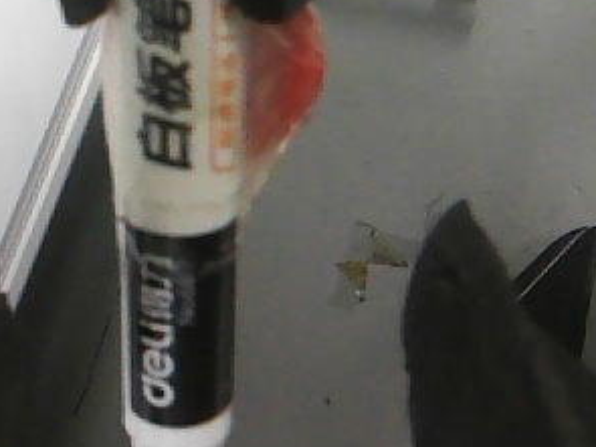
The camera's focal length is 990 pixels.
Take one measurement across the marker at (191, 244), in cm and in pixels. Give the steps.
True size: about 1.3 cm
Edges: (120, 244), (235, 244)
Size in pixels = 235 - 120 = 115 px
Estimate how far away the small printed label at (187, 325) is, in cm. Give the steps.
True size: about 1.2 cm
Edges: (128, 325), (231, 325)
Size in pixels = 231 - 128 = 103 px
Distance from the camera = focal length * true size / size in pixels = 990 * 1.2 / 103 = 11.5 cm
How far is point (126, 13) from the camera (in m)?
0.100
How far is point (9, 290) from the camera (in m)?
0.406
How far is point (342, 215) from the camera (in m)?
1.128
